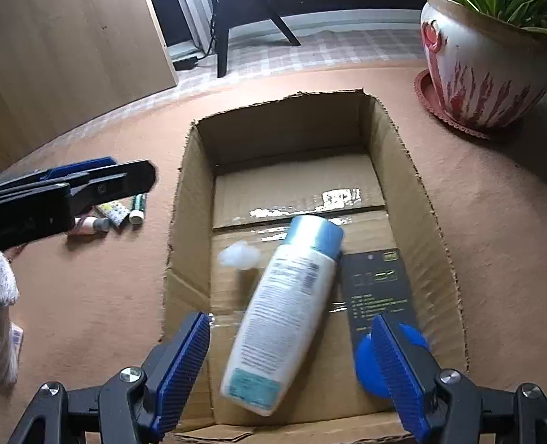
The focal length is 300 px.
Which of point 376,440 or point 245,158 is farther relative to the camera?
point 245,158

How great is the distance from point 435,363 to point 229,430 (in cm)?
14.7

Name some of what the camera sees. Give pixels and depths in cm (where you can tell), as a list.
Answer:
- cardboard box [431, 213]: 17.1 cm
- brown tabletop [530, 252]: 19.7 cm
- black card [377, 291]: 20.4 cm
- round blue lid [373, 363]

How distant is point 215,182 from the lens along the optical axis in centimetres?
29.5

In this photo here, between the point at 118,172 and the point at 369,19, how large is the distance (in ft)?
1.85

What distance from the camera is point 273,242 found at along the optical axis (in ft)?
0.82

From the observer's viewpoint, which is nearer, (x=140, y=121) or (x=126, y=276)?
(x=126, y=276)

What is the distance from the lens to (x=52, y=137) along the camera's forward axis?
0.49 metres

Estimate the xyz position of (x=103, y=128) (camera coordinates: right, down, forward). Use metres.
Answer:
(-0.291, -0.162, 0.432)

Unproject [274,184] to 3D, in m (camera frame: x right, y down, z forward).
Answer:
(0.001, -0.035, 0.280)

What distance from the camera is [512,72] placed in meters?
0.18

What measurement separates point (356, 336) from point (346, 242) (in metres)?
0.08

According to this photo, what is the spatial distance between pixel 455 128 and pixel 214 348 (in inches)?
13.23

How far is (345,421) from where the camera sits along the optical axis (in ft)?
0.53

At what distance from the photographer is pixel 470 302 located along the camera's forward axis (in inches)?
7.54

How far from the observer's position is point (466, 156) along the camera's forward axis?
0.865ft

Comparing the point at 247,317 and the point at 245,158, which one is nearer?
the point at 247,317

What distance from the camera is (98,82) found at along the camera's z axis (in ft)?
1.39
